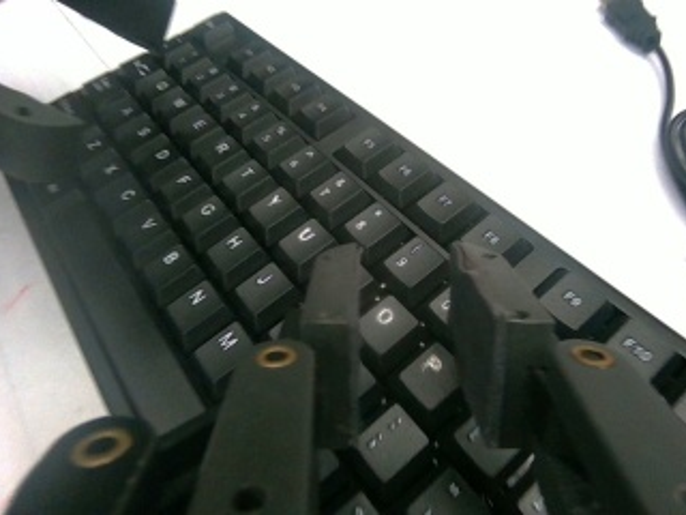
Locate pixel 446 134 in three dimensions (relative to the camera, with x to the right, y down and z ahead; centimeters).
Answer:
(4.4, -5.2, 19.4)

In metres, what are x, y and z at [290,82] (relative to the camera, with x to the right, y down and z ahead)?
(-0.021, -0.072, 0.192)

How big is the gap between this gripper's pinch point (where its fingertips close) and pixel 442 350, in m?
0.02

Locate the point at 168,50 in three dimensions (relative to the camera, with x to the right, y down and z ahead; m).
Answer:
(-0.082, -0.098, 0.223)

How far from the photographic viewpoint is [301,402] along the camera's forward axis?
2.43 inches

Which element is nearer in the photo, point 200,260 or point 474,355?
point 474,355

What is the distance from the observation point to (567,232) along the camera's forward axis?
0.16m

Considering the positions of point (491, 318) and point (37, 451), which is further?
point (37, 451)

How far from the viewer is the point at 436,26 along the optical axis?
239 mm

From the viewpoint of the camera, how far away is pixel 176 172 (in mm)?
173

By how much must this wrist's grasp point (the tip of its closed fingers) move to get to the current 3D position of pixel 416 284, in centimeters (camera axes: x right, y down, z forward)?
(0.7, 0.1, 1.8)

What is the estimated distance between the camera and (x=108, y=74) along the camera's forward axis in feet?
0.72

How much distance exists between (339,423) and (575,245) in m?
0.12

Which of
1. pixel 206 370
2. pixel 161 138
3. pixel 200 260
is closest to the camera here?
pixel 206 370

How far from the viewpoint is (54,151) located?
0.11 m

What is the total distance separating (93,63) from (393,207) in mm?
212

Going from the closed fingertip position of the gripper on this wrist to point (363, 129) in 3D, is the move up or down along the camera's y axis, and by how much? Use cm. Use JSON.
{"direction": "up", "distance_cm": 5.4}

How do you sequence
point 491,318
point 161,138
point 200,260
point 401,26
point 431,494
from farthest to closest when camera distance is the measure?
point 401,26, point 161,138, point 200,260, point 431,494, point 491,318

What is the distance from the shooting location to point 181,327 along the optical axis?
0.447 feet

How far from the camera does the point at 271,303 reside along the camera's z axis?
0.443 feet

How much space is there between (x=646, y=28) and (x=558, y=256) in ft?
0.49

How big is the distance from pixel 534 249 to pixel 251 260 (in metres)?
0.09

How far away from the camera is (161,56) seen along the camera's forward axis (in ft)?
0.73

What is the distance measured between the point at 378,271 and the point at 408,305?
14 mm

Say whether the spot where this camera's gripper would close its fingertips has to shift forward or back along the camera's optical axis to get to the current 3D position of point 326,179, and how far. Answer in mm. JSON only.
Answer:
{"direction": "forward", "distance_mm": 52}

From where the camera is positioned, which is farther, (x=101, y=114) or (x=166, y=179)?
(x=101, y=114)

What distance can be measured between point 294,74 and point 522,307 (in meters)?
0.16
